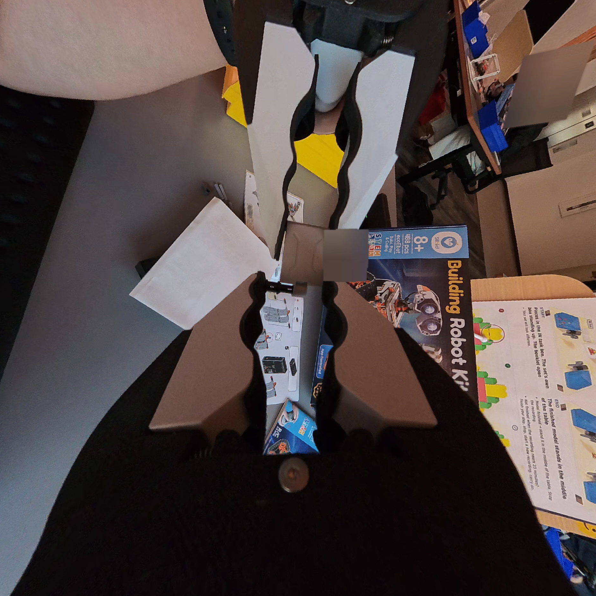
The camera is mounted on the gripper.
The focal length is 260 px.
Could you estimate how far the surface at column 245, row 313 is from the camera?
101 mm.

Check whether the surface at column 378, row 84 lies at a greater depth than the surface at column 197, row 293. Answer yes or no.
No.

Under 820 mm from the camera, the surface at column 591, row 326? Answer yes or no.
Yes.

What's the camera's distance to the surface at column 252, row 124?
118 mm.

